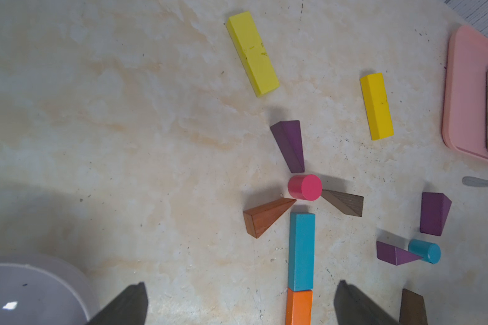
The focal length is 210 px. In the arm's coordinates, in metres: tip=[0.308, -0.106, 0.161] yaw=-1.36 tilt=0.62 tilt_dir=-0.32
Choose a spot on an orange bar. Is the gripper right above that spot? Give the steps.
Orange bar: at (298, 324)
Going straight down, the gripper lands at: (189, 228)
Gap right in the image ≈ 0.131 m
Gap up in the image ≈ -0.117 m
Image right, in the arm's axes = (cos(yaw), sin(yaw)) = (cos(-1.36), sin(-1.36)) = (0.209, -0.978)
Image up, in the arm's axes = (-sin(yaw), cos(yaw)) = (0.978, 0.209)
Move = gap right × image right + gap up × image up = 0.131 × (0.209, -0.978) + (-0.117) × (0.978, 0.209) = (-0.087, -0.153) m
Target = tip + move = (0.308, -0.106) + (-0.087, -0.153) = (0.221, -0.259) m
Distance to move = √((-0.087)² + (-0.153)²) = 0.176 m
Lined up (within 0.02 m)? 0.176 ≥ 0.02, so no
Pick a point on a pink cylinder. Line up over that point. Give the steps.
Pink cylinder: at (304, 185)
Going straight down, the gripper lands at: (189, 228)
Gap right in the image ≈ 0.128 m
Gap up in the image ≈ 0.044 m
Image right, in the arm's axes = (cos(yaw), sin(yaw)) = (cos(-1.36), sin(-1.36)) = (0.209, -0.978)
Image up, in the arm's axes = (-sin(yaw), cos(yaw)) = (0.978, 0.209)
Move = gap right × image right + gap up × image up = 0.128 × (0.209, -0.978) + 0.044 × (0.978, 0.209) = (0.070, -0.116) m
Target = tip + move = (0.308, -0.106) + (0.070, -0.116) = (0.378, -0.222) m
Distance to move = √(0.070² + (-0.116)²) = 0.135 m
Lined up already (within 0.02 m)? 0.135 ≥ 0.02, so no
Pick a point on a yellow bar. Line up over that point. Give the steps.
Yellow bar: at (245, 37)
Going straight down, the gripper lands at: (189, 228)
Gap right in the image ≈ 0.060 m
Gap up in the image ≈ 0.207 m
Image right, in the arm's axes = (cos(yaw), sin(yaw)) = (cos(-1.36), sin(-1.36)) = (0.209, -0.978)
Image up, in the arm's axes = (-sin(yaw), cos(yaw)) = (0.978, 0.209)
Move = gap right × image right + gap up × image up = 0.060 × (0.209, -0.978) + 0.207 × (0.978, 0.209) = (0.215, -0.015) m
Target = tip + move = (0.308, -0.106) + (0.215, -0.015) = (0.523, -0.121) m
Distance to move = √(0.215² + (-0.015)²) = 0.216 m
Lined up already (within 0.02 m)? 0.216 ≥ 0.02, so no
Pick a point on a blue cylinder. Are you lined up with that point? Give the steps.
Blue cylinder: at (423, 249)
Going straight down, the gripper lands at: (189, 228)
Gap right in the image ≈ 0.348 m
Gap up in the image ≈ -0.047 m
Image right, in the arm's axes = (cos(yaw), sin(yaw)) = (cos(-1.36), sin(-1.36)) = (0.209, -0.978)
Image up, in the arm's axes = (-sin(yaw), cos(yaw)) = (0.978, 0.209)
Move = gap right × image right + gap up × image up = 0.348 × (0.209, -0.978) + (-0.047) × (0.978, 0.209) = (0.027, -0.350) m
Target = tip + move = (0.308, -0.106) + (0.027, -0.350) = (0.335, -0.456) m
Distance to move = √(0.027² + (-0.350)²) = 0.351 m
Lined up (within 0.02 m)? 0.351 ≥ 0.02, so no
